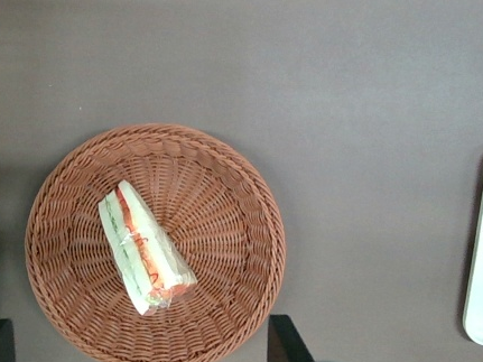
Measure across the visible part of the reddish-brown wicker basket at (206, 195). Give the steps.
Actual span ~ 28.9 cm
Edges: (26, 249), (284, 249)
Apparent span = 284 - 26 = 258 px
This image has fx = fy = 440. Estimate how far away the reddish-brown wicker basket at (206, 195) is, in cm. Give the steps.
Depth = focal length * actual span / apparent span = 440 * 28.9 / 258 = 49.3 cm
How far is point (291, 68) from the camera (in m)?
0.52
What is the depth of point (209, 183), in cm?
51.9
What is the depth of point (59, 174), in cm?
47.5
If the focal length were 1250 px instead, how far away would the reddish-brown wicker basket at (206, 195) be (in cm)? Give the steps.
Depth = focal length * actual span / apparent span = 1250 * 28.9 / 258 = 140.0 cm
